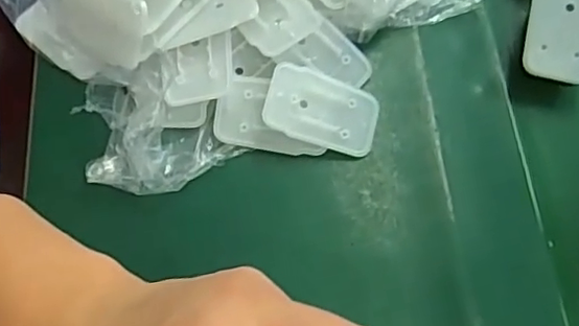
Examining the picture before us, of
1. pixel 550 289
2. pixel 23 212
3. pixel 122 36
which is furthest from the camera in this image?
pixel 550 289

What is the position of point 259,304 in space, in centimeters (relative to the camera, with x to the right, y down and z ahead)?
(-1.0, 4.7, 20.6)

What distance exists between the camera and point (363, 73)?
0.39 metres

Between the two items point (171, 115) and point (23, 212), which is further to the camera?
point (171, 115)

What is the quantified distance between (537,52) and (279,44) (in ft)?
0.52

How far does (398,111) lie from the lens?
382 mm

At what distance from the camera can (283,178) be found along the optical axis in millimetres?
370

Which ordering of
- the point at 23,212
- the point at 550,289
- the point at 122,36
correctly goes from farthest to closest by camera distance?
the point at 550,289
the point at 122,36
the point at 23,212

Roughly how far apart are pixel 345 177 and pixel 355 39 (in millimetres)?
91

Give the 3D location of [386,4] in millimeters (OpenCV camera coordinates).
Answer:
(60, -98, 383)

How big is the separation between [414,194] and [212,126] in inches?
4.97

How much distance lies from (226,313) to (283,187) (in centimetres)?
17.1

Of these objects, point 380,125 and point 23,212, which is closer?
point 23,212

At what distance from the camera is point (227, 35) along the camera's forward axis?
0.37m

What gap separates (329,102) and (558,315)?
194mm

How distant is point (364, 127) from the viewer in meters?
0.38

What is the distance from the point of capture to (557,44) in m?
0.38

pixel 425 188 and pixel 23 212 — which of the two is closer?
pixel 23 212

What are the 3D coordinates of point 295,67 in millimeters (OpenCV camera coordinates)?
(3, -58, 373)

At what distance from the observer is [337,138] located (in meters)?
0.37

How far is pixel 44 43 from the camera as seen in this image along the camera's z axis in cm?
39.1

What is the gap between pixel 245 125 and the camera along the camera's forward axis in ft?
1.22

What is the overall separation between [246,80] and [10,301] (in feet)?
0.63
